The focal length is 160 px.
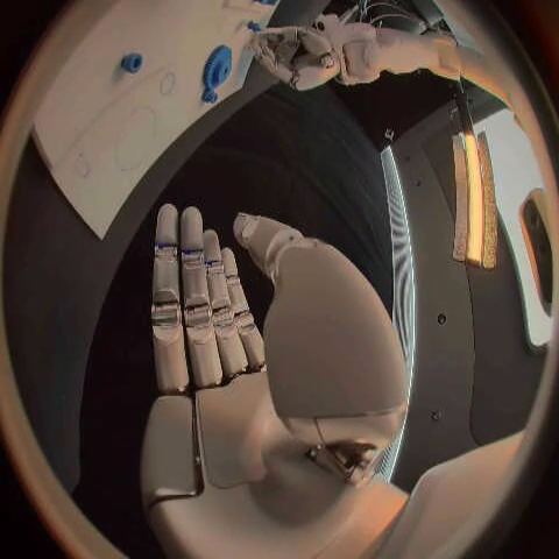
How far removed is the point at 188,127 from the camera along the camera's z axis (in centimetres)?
19.4

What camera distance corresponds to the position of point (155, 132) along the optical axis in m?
0.131

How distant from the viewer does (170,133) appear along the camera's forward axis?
6.38 inches
